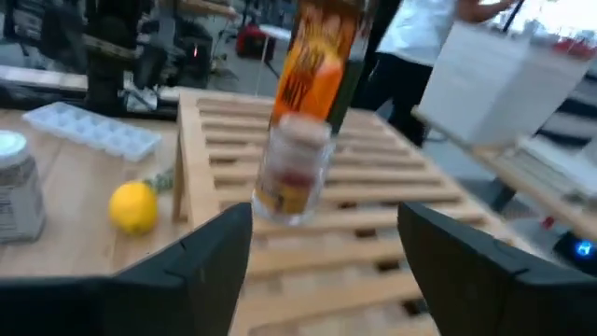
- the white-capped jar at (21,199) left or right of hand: Left
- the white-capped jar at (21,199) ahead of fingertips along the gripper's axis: 6.1 inches
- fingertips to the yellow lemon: 11.7 inches
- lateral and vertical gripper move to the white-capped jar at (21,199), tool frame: Left 10.6 inches, down 2.8 inches
